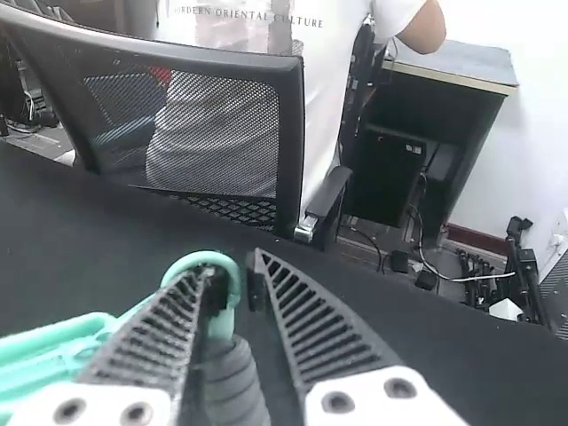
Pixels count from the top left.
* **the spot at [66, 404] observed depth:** 68 millimeters
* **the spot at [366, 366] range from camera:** 83 millimeters
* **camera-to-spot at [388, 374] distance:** 78 millimeters
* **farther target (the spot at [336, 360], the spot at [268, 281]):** the spot at [268, 281]
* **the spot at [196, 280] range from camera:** 113 millimeters
